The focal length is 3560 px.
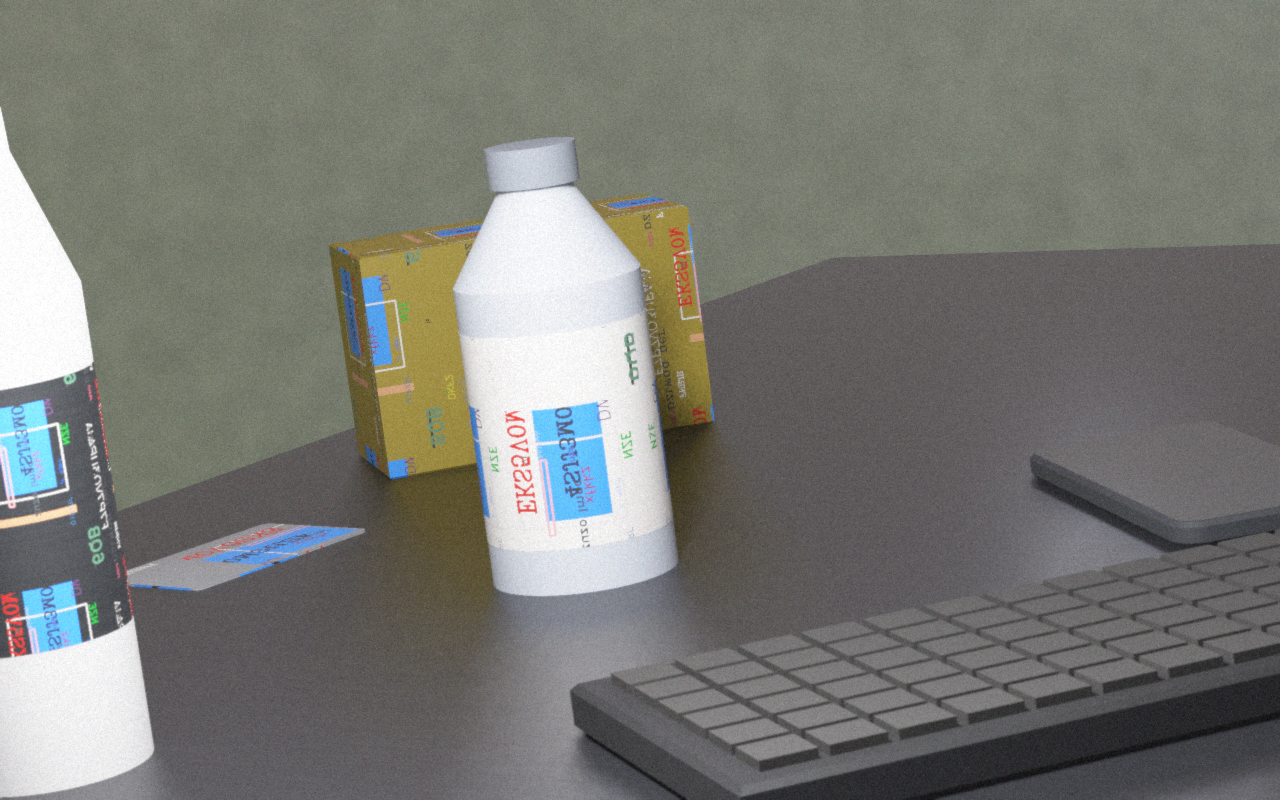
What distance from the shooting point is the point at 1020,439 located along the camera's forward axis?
1.312m

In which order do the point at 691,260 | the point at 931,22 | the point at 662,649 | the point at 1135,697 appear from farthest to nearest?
the point at 931,22 > the point at 691,260 > the point at 662,649 > the point at 1135,697

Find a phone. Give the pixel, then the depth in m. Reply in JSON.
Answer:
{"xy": [1174, 480], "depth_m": 1.173}

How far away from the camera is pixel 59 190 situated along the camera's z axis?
4.506 metres

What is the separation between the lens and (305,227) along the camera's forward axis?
4457mm

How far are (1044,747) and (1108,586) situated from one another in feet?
0.399

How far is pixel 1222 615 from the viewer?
96.5 cm

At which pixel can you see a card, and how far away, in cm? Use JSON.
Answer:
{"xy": [235, 556], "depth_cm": 128.1}

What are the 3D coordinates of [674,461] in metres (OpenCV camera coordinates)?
(0.013, 0.023, 1.355)

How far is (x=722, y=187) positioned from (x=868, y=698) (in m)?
3.444

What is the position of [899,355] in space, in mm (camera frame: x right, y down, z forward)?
(111, -19, 1521)

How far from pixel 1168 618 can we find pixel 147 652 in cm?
35.8

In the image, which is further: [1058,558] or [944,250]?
[944,250]

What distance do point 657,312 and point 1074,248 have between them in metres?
2.926

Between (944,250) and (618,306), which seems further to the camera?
(944,250)

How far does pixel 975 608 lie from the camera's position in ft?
3.287

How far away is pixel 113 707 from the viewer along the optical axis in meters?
1.007

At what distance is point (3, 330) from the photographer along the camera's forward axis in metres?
0.979

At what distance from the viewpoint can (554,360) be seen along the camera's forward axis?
1.144 metres
